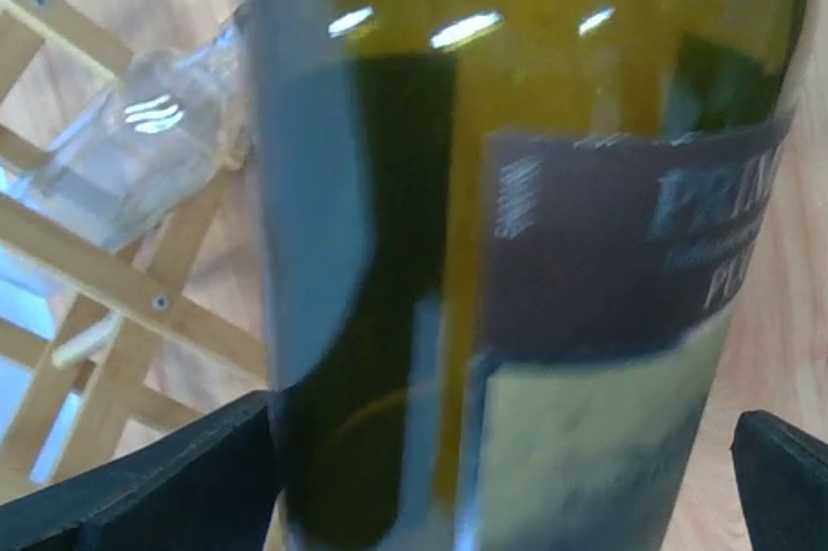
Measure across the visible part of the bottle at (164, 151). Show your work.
True span: about 5.9 cm
Edges: (112, 84), (195, 190)
Span in pixels = sqrt((195 - 112)^2 + (190 - 84)^2) = 135 px
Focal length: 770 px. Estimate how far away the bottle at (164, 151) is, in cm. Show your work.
Distance from the camera = focal length * true span / span in pixels = 770 * 5.9 / 135 = 33.7 cm
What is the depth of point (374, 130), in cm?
7.8
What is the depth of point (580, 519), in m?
0.102
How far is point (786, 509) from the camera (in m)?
0.121
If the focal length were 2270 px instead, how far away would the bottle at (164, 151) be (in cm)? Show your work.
Distance from the camera = focal length * true span / span in pixels = 2270 * 5.9 / 135 = 99.2 cm
